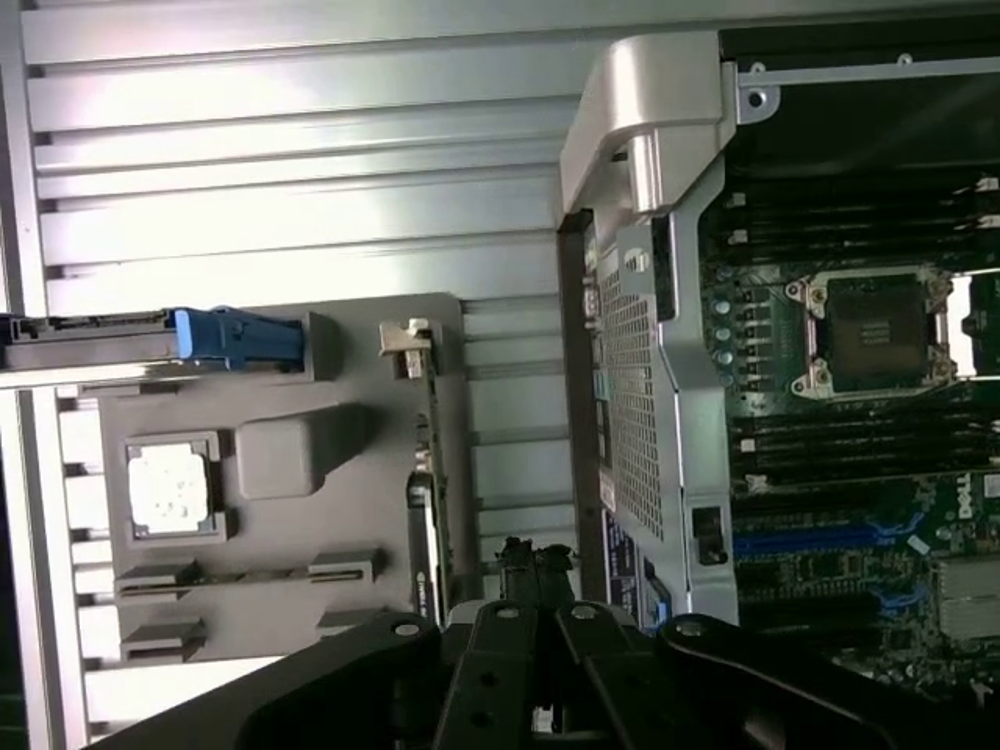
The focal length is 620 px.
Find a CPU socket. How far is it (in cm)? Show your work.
Position in the image: (877, 321)
Edges: (806, 337), (946, 329)
Size in the image = √((946 - 806)² + (337 - 329)²) = 140 px
Physical size ≈ 8.2 cm
Distance = focal length · physical size / size in the image = 620 · 8.2 / 140 = 36.3 cm
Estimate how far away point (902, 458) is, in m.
0.355
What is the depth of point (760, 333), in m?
0.349
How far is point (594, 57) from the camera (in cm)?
36.3
